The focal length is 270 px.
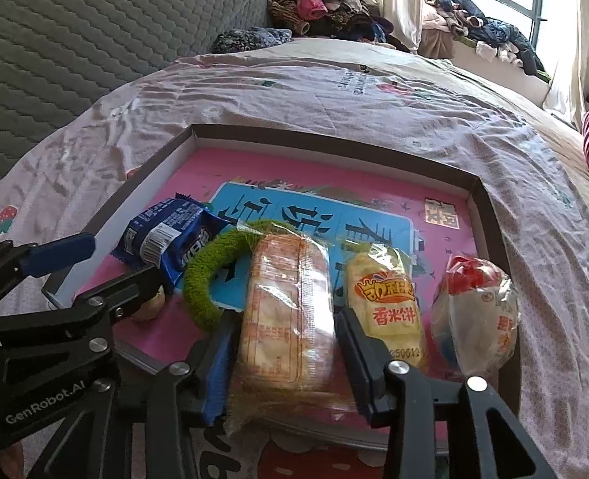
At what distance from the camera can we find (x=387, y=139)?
28.4cm

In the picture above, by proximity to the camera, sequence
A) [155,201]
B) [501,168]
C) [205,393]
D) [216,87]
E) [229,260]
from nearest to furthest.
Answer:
[205,393], [229,260], [155,201], [501,168], [216,87]

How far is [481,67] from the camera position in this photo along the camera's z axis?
5.208ft

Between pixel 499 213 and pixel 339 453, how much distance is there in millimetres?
250

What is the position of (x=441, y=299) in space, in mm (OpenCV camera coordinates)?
(78, 31, 125)

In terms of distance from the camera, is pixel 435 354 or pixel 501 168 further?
pixel 501 168

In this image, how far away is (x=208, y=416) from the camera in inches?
2.40

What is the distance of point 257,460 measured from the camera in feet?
0.336

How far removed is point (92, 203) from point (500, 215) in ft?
1.370

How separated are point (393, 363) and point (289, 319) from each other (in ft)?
0.139

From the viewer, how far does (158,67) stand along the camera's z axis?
0.647 meters

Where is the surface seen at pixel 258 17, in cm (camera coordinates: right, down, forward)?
(-17.6, -114.1, 103.3)

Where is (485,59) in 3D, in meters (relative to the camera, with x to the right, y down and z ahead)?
(1.665, -1.577, 1.520)

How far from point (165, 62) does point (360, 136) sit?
2.506 ft

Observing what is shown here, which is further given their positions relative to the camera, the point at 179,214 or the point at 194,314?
the point at 179,214

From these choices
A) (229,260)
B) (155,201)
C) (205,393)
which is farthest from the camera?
(155,201)

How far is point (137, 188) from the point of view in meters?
0.210

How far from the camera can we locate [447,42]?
155.6 centimetres

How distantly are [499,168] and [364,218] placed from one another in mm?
213

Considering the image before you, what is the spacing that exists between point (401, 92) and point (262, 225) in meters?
0.436

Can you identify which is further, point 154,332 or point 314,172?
point 314,172

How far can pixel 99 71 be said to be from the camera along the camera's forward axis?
0.465 metres

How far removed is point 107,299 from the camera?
9.9 centimetres
